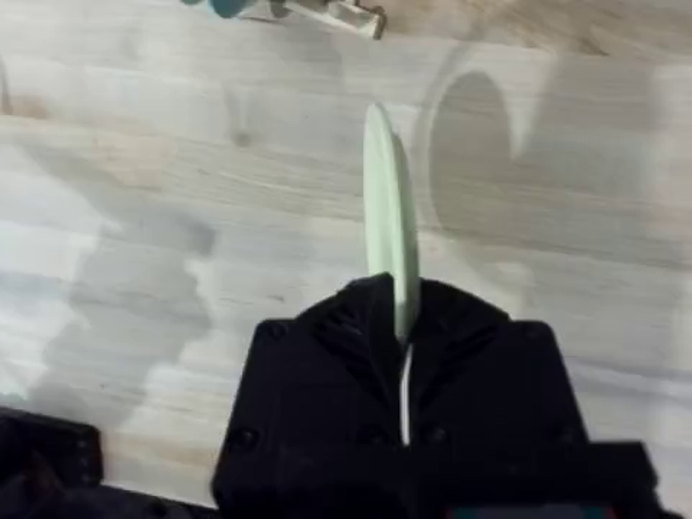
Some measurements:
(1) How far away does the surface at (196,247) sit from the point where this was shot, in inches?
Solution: 17.6 in.
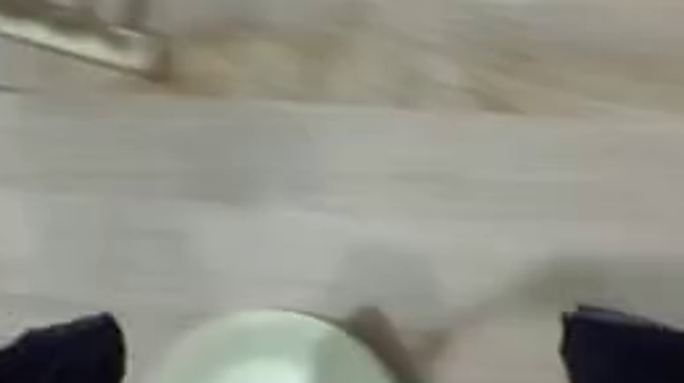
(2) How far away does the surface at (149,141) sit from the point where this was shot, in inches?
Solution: 16.6 in.
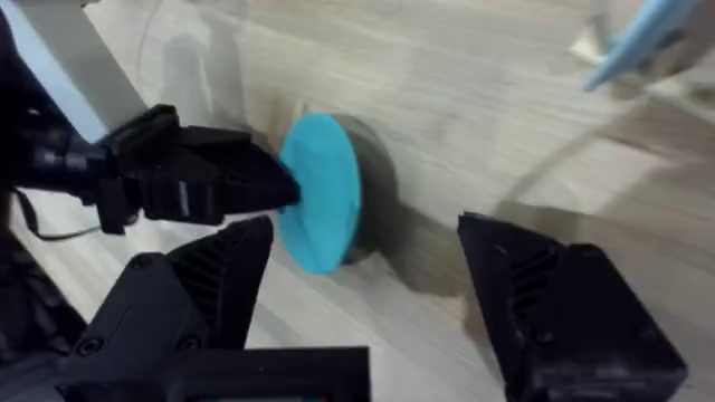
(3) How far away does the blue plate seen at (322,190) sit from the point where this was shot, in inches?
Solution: 11.4 in.
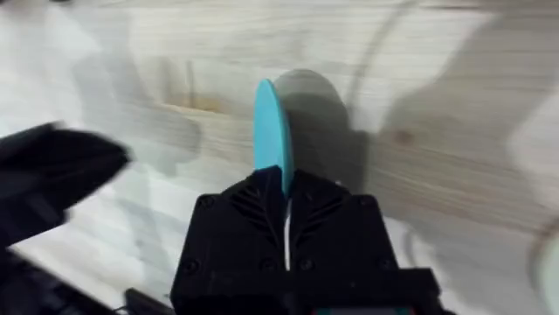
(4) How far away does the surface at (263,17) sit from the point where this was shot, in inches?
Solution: 9.9 in.
